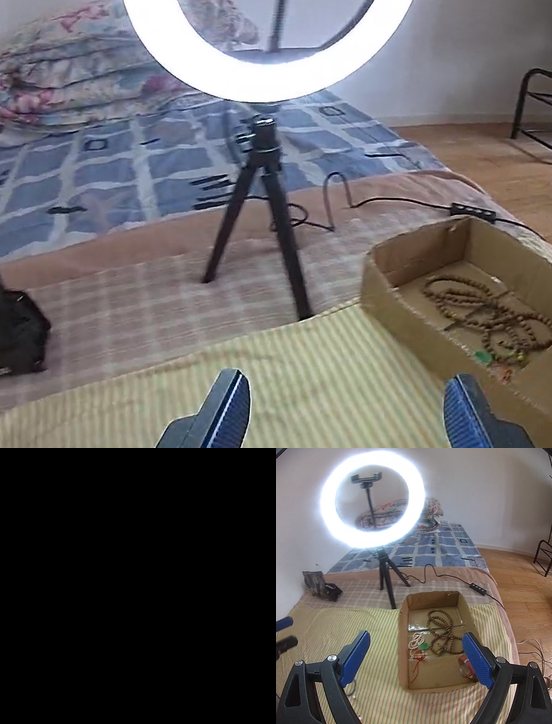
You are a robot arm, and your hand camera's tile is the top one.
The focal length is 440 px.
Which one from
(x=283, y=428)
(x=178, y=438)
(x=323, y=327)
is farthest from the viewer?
(x=323, y=327)

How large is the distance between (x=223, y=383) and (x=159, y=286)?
399 millimetres

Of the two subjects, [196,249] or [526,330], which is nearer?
[526,330]

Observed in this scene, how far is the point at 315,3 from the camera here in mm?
1580

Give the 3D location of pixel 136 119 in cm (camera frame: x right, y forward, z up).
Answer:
(-36.6, 109.0, 27.3)

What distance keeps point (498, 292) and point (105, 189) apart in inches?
25.00

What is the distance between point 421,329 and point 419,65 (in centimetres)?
178.0

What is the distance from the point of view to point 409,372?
365 millimetres

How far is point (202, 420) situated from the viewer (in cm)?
9.2

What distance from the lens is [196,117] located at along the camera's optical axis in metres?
1.081

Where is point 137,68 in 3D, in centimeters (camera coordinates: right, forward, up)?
(-36.6, 106.3, 40.5)

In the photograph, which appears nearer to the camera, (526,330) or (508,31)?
(526,330)

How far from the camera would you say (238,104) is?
115.3cm

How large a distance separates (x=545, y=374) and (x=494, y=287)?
13.3 centimetres

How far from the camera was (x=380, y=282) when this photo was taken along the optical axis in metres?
0.386

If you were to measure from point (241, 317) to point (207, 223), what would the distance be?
0.631 ft

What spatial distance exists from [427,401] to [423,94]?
184.6 centimetres

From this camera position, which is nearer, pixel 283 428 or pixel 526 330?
pixel 283 428

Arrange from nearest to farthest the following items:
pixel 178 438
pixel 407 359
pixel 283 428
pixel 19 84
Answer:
1. pixel 178 438
2. pixel 283 428
3. pixel 407 359
4. pixel 19 84

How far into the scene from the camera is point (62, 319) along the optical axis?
444 mm

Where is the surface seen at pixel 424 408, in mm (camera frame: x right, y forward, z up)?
(121, 330, -153)

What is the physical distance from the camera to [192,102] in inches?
45.61

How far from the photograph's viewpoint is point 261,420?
1.089ft
